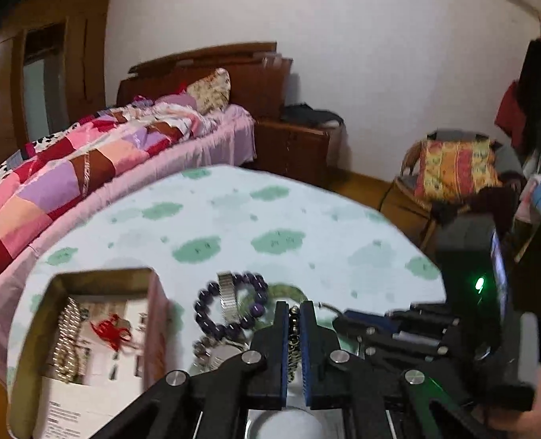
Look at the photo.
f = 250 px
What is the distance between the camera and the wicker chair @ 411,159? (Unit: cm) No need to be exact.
106cm from the camera.
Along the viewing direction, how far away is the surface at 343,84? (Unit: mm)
It's about 1536mm away.
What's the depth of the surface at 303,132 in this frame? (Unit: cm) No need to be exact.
The depth is 148cm.
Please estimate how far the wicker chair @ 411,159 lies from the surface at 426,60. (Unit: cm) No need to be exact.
Around 92cm.
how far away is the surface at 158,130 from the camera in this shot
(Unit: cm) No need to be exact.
Somewhere near 113cm.
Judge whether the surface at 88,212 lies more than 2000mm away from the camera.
nope
